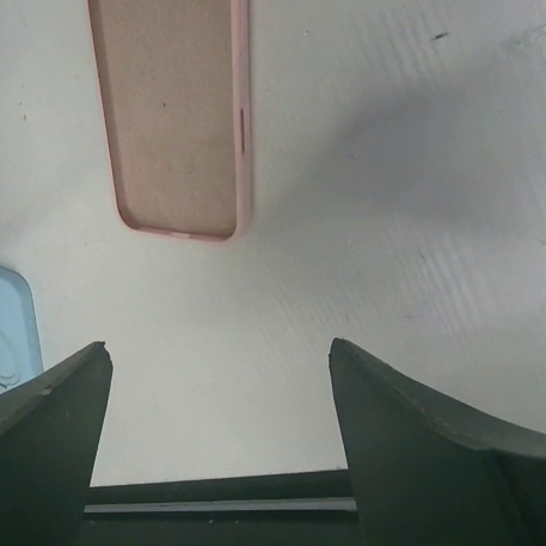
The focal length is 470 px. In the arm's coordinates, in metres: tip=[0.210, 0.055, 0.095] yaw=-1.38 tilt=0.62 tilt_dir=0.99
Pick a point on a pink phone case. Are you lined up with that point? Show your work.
Pink phone case: at (172, 56)
Where the gripper would land if lowered straight down: (305, 255)
Error right in the picture ≈ -0.065 m
Error up in the picture ≈ 0.085 m
Picture right, in the arm's axes = (cos(yaw), sin(yaw)) = (cos(-1.38), sin(-1.38)) = (0.190, -0.982)
Picture up, in the arm's axes = (-sin(yaw), cos(yaw)) = (0.982, 0.190)
Move = error right × picture right + error up × picture up = -0.065 × (0.190, -0.982) + 0.085 × (0.982, 0.190) = (0.071, 0.080) m
Target = tip + move = (0.210, 0.055) + (0.071, 0.080) = (0.281, 0.135) m
Length of the move = √(0.071² + 0.080²) = 0.107 m
Lined up (within 0.02 m)? 0.107 ≥ 0.02, so no
